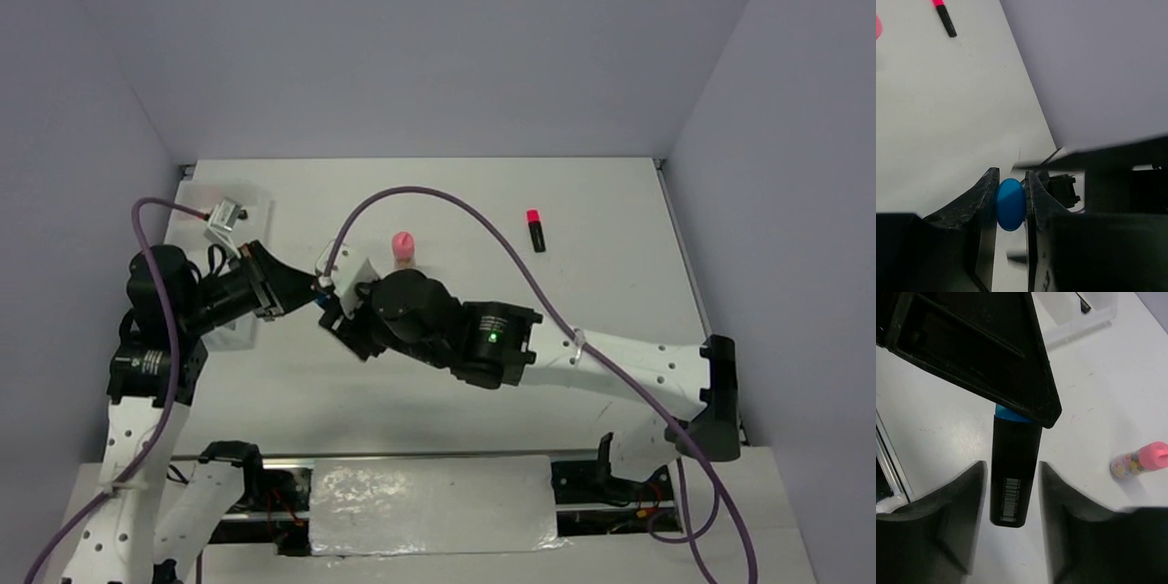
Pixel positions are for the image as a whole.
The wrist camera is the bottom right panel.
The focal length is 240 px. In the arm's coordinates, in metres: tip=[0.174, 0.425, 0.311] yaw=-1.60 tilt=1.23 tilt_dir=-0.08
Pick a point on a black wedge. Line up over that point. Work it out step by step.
Black wedge: at (973, 352)
Spot straight below the gripper: (1011, 466)
Gap right in the image ≈ -0.024 m
Gap up in the image ≈ 0.042 m
Image right, in the arm's axes = (cos(yaw), sin(yaw)) = (cos(-1.60), sin(-1.60)) = (-0.029, -1.000)
Image up, in the arm's axes = (-sin(yaw), cos(yaw)) = (1.000, -0.029)
Move = gap right × image right + gap up × image up = -0.024 × (-0.029, -1.000) + 0.042 × (1.000, -0.029) = (0.043, 0.023) m
New position = tip + move = (0.174, 0.425) + (0.043, 0.023) = (0.217, 0.448) m
Distance to move = √(0.043² + 0.023²) = 0.049 m
Lined up to begin with (within 0.02 m)? 0.049 ≥ 0.02, so no
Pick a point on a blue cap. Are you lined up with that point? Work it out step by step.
Blue cap: at (1008, 414)
Spot straight below the gripper: (1011, 466)
Gap right in the image ≈ -0.005 m
Gap up in the image ≈ 0.024 m
Image right, in the arm's axes = (cos(yaw), sin(yaw)) = (cos(-1.60), sin(-1.60)) = (-0.029, -1.000)
Image up, in the arm's axes = (-sin(yaw), cos(yaw)) = (1.000, -0.029)
Move = gap right × image right + gap up × image up = -0.005 × (-0.029, -1.000) + 0.024 × (1.000, -0.029) = (0.024, 0.004) m
New position = tip + move = (0.174, 0.425) + (0.024, 0.004) = (0.198, 0.429) m
Distance to move = √(0.024² + 0.004²) = 0.024 m
Lined up (within 0.02 m)? 0.024 ≥ 0.02, so no
